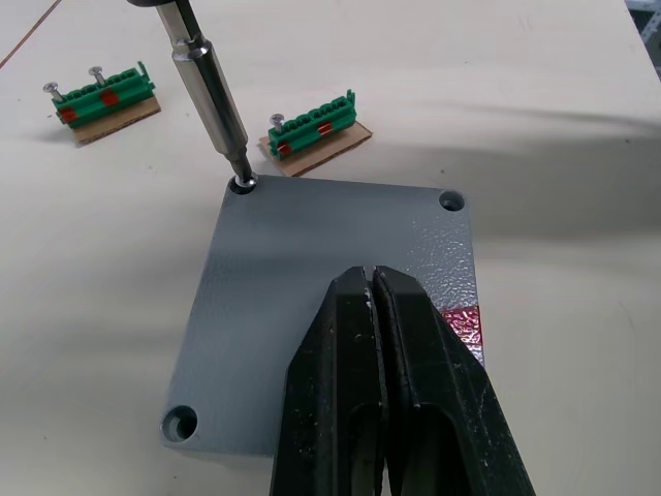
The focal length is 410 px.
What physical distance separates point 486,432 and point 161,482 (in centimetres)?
11.2

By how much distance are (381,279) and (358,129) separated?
0.138 m

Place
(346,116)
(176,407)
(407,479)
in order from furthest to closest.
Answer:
(346,116) → (176,407) → (407,479)

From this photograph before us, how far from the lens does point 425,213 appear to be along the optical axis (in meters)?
0.116

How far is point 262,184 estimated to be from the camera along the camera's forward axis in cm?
11.9

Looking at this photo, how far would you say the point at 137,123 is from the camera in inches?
8.58

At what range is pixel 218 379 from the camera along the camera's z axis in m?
0.090

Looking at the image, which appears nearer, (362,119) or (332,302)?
(332,302)

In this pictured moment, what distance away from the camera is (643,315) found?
0.533 ft

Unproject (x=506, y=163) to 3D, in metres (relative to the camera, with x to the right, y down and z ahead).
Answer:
(0.089, -0.042, 0.206)

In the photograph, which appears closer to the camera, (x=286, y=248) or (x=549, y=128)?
(x=286, y=248)

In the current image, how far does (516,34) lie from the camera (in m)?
0.271

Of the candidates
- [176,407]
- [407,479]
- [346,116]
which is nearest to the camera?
[407,479]

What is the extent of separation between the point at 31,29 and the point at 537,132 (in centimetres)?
32.2

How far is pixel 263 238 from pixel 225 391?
0.131 feet

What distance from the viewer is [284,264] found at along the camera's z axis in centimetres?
10.6

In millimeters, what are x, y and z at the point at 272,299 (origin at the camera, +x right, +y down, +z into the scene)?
(-15, 13, 101)

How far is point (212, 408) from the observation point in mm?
87

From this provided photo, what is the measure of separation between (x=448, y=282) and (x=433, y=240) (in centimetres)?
1.3

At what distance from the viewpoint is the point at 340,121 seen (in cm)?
20.4

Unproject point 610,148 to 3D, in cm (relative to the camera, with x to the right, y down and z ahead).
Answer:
(14.8, -5.2, 21.3)
